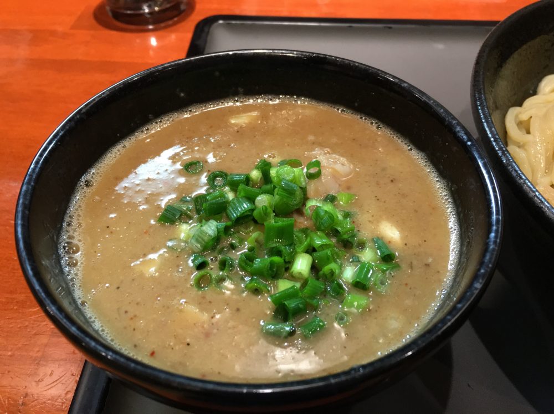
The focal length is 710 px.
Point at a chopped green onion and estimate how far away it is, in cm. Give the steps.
Pixel: (278, 329)
Endpoints: (261, 327), (296, 330)
Size in the image = √((296 − 261)² + (330 − 327)²) = 35 px
Actual size ≈ 1.2 cm
Distance = focal length × actual size / size in the image = 710 × 1.2 / 35 = 24.3 cm
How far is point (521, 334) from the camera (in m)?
0.274
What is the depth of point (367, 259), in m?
0.265
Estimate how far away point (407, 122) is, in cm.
30.3
